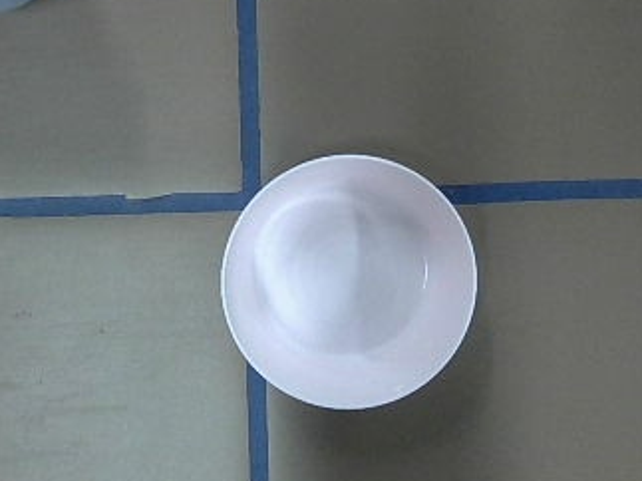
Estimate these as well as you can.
Calculate the distance from point [243, 354] to point [392, 330].
A: 77 mm B: 38 mm C: 156 mm
A

Camera-to-point [392, 330] range?
A: 983 mm B: 469 mm C: 223 mm
B

So how far away from us is point [243, 354] in this picture?
A: 477 mm B: 903 mm
A

I need the actual distance from point [235, 372] to point [573, 20], not the on-screen one.
A: 133 mm B: 72 mm C: 244 mm D: 449 mm
C

Can you tell if point [501, 122] is more than 900 mm away from the camera?
A: Yes B: No
B

I'd like the distance from the camera to point [68, 322].
A: 472 mm B: 94 mm C: 275 mm D: 161 mm
A

